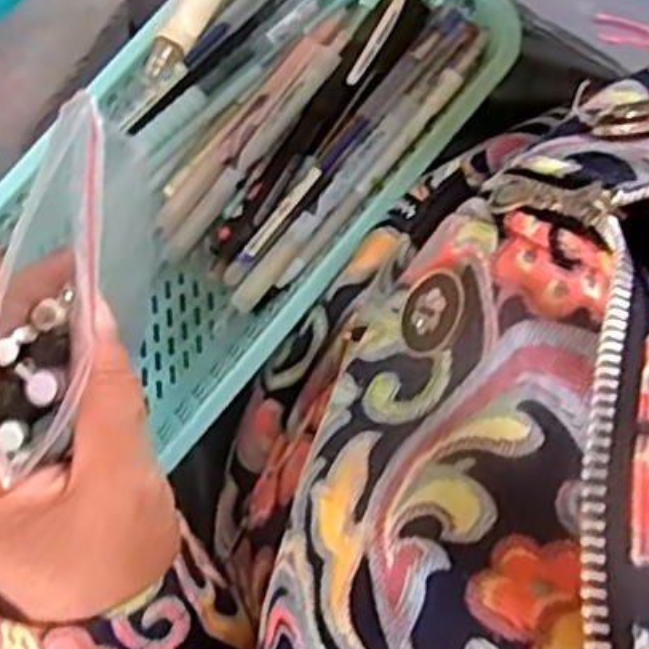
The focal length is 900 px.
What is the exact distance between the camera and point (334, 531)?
240 mm

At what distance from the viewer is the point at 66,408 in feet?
0.83

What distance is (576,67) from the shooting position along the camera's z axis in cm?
44.5

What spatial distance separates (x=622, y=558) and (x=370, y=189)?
25.2 centimetres

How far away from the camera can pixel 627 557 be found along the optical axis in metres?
0.15

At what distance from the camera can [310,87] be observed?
0.37 meters

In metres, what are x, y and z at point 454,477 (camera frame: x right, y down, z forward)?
(0.030, 0.035, 0.226)

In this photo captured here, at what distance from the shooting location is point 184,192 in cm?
38.0

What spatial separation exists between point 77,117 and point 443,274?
11.3 cm

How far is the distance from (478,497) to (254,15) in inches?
10.12

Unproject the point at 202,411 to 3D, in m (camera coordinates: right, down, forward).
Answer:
(-0.051, 0.035, 0.370)

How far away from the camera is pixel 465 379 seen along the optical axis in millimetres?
235

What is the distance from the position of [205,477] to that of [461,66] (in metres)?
0.21

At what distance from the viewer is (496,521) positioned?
0.21 meters

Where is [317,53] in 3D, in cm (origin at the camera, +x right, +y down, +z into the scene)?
(-0.4, -11.5, 37.2)

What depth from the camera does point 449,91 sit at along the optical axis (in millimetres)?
386

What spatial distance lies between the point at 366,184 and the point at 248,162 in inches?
2.01
